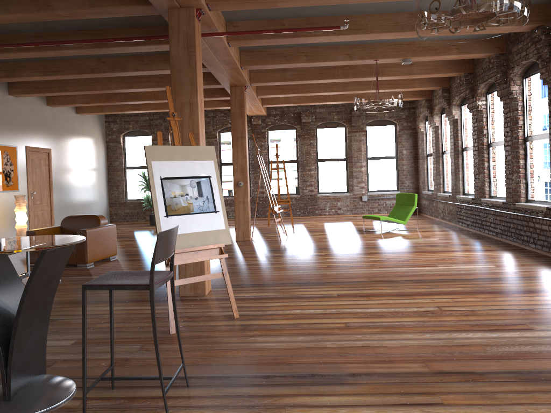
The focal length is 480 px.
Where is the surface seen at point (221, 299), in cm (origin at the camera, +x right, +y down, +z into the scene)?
(-56, 119, 492)

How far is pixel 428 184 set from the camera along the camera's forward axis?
1349 cm

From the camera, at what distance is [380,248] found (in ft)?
26.0

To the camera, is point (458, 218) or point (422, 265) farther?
point (458, 218)

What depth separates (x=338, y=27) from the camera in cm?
578

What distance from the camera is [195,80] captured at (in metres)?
5.07

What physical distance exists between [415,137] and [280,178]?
4159mm

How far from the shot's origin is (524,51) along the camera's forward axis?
7107 mm

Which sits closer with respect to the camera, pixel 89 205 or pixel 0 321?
pixel 0 321

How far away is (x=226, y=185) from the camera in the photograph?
1453 cm

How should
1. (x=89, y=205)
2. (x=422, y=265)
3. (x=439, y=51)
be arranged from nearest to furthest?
(x=422, y=265) < (x=439, y=51) < (x=89, y=205)

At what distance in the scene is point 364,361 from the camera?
3157 millimetres

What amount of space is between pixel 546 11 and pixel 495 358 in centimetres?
512

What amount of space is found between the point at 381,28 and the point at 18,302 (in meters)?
5.40

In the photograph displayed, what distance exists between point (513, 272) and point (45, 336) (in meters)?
5.08

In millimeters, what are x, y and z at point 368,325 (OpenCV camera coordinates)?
(765, 1157, 3906)

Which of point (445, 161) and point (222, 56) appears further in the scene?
point (445, 161)

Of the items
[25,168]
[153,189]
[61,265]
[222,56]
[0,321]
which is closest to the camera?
[0,321]

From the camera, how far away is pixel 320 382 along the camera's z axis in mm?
2861

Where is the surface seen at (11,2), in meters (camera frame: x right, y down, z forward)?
(-2.86, -1.97, 5.16)

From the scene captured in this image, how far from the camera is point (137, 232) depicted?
11.9 m

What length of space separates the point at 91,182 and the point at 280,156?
5.48 m

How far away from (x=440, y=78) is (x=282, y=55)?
4.51m
